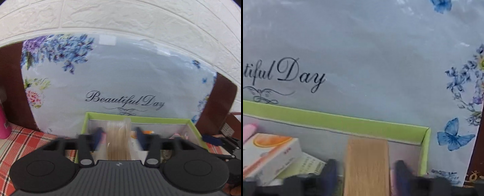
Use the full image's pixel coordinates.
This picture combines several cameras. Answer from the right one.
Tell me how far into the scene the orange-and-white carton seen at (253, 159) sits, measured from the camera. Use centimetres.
21.2 cm

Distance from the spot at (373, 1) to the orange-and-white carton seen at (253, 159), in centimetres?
17.9 cm

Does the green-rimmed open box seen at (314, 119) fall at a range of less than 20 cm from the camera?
Nope

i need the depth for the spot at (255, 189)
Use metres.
0.080 m

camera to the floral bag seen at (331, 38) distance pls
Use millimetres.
227 mm

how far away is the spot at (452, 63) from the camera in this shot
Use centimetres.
20.9 cm

